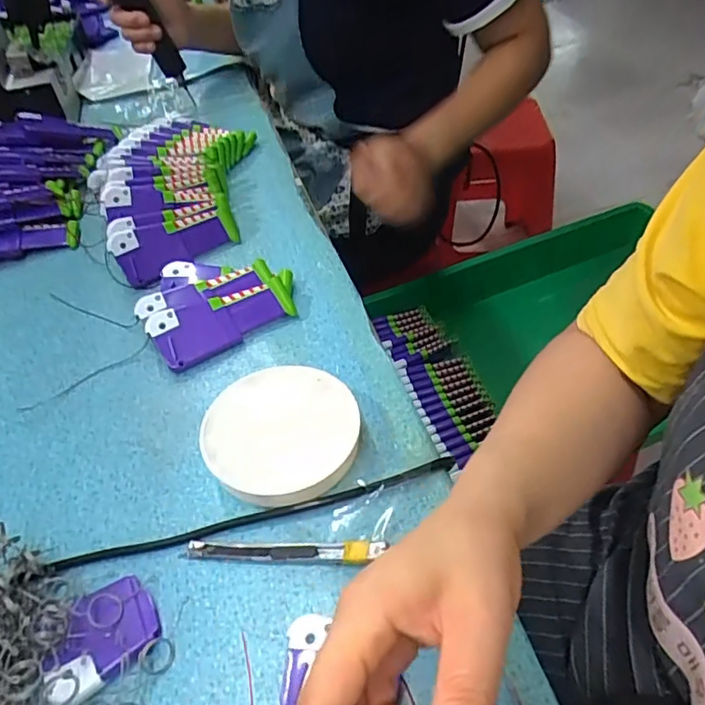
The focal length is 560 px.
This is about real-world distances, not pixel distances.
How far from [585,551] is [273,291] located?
328 millimetres

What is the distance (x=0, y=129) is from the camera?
674mm

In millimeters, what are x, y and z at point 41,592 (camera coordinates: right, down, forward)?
(-187, 144, 339)

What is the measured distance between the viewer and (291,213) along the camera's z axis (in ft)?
1.986

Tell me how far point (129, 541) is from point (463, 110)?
0.578m

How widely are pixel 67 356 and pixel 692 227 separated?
0.469 meters

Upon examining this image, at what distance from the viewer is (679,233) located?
0.993 ft

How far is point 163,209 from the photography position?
554mm

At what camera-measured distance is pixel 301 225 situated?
1.934ft

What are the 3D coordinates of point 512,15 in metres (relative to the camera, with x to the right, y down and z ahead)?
(0.180, -0.380, 0.635)

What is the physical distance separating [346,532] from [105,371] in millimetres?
253

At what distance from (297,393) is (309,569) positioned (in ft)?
0.407

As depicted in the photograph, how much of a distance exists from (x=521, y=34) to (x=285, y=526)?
0.613 m

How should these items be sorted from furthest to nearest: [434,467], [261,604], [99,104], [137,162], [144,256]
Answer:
[99,104] > [137,162] > [144,256] > [434,467] > [261,604]

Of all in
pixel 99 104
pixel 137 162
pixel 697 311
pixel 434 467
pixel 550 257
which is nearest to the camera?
pixel 697 311

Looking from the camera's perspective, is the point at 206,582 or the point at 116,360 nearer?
the point at 206,582

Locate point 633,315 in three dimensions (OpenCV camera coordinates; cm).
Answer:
(16.6, -2.2, 33.3)

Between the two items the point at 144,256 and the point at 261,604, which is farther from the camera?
the point at 144,256

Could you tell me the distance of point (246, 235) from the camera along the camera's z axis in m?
0.588

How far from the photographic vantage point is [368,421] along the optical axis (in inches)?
16.22

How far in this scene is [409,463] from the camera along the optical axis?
0.387 meters

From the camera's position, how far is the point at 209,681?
1.014 feet
